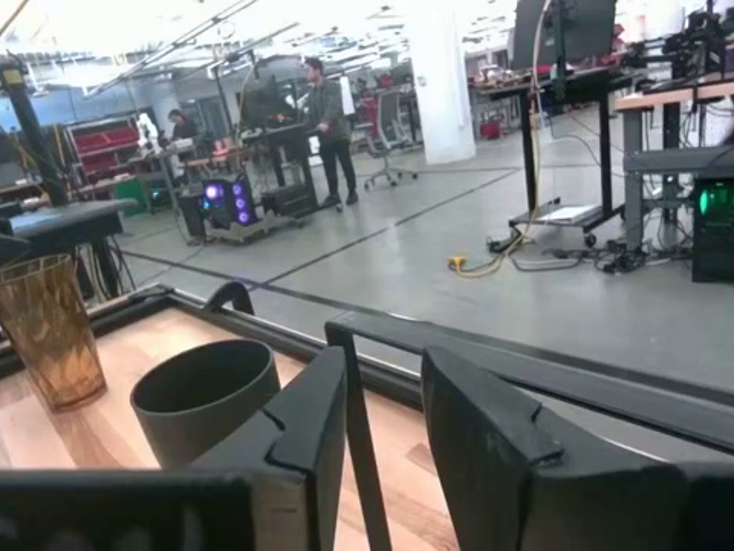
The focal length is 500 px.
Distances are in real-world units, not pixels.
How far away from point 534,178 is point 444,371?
3600 millimetres

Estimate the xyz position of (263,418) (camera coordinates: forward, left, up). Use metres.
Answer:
(0.071, 0.015, -0.021)

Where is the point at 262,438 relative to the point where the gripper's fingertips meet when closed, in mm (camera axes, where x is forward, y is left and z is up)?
(-45, 17, -3)

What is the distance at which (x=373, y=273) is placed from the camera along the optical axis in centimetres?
337.7

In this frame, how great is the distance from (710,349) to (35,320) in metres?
2.159

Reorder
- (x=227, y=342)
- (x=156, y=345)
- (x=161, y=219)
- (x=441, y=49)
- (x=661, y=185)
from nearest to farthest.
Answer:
(x=227, y=342), (x=156, y=345), (x=661, y=185), (x=441, y=49), (x=161, y=219)

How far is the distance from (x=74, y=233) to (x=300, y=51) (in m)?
4.752

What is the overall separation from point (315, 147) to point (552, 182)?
7.934 feet

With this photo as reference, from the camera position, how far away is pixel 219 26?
16.258 feet

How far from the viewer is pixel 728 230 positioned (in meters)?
2.315

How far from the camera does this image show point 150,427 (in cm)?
23.5

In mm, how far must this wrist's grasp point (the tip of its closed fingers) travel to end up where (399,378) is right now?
345

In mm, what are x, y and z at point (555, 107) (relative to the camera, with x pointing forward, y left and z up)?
(2964, -1098, 980)

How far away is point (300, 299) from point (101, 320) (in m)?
2.409

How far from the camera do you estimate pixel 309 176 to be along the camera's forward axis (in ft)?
16.788

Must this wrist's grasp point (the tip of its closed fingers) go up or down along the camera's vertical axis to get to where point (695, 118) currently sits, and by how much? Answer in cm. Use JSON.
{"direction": "up", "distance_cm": 81.3}

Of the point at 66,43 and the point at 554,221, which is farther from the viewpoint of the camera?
the point at 66,43

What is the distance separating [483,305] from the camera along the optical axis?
2621 millimetres

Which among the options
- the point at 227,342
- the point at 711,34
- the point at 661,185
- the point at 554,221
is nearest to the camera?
the point at 227,342

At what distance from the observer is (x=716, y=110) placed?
2.478 meters

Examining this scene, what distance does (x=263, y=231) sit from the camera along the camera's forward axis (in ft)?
16.369

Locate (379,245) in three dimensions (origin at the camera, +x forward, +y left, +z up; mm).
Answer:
(3966, -95, 237)

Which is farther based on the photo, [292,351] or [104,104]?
[104,104]

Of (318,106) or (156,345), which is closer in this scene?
(156,345)

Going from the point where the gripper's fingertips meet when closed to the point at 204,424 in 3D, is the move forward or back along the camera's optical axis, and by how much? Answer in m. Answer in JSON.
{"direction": "forward", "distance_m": 0.120}

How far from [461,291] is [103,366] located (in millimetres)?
2390

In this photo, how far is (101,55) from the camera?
4562 millimetres
